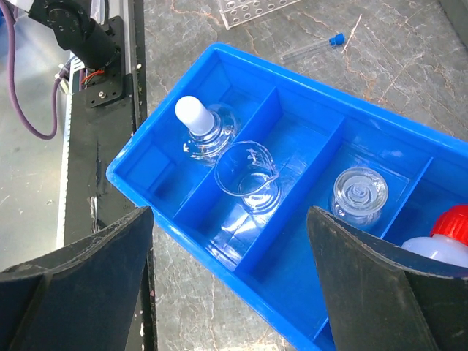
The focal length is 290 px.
Copying the photo's arrangement of the small blue cap at (338, 39) and the white stopper onto a shelf, which side would the white stopper occupy, right or left?
=> left
A vertical line sweeps across the photo from right to left. Which does it reach last, the small blue cap at (338, 39) or the white stopper?
=> the white stopper
